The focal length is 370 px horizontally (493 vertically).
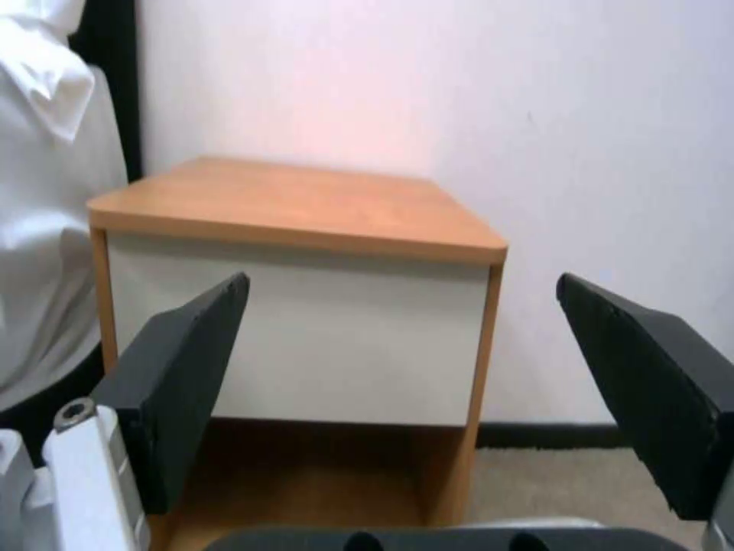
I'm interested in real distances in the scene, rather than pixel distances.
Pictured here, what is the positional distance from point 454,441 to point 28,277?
0.47m

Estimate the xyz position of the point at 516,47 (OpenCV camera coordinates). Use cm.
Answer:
(25.8, -29.7, 64.3)

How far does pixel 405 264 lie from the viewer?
362 mm

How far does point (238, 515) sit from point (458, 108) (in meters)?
0.62

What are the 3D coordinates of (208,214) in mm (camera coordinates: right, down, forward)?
(-142, -41, 332)

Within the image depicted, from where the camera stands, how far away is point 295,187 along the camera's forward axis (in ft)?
1.58

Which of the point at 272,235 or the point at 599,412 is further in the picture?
the point at 599,412

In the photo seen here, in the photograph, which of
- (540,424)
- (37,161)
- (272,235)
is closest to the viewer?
(272,235)

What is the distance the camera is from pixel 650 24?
2.122 ft

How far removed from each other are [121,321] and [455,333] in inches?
13.10

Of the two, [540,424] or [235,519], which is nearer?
[235,519]

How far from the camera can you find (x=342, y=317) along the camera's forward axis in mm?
375

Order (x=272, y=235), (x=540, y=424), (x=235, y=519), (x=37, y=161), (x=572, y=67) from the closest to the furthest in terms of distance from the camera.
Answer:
(x=272, y=235) → (x=37, y=161) → (x=235, y=519) → (x=572, y=67) → (x=540, y=424)

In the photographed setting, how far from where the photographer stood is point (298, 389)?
0.39 metres

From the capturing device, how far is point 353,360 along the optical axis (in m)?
0.39

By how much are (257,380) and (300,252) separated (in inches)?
4.59

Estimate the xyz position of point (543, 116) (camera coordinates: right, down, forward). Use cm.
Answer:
(31.9, -21.7, 67.6)

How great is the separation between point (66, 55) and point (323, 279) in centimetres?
37.4

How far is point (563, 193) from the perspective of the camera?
715 mm

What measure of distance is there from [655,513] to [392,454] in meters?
0.56

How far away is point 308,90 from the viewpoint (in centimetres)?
63.9

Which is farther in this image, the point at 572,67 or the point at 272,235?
the point at 572,67

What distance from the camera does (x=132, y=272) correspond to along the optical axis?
0.35 m
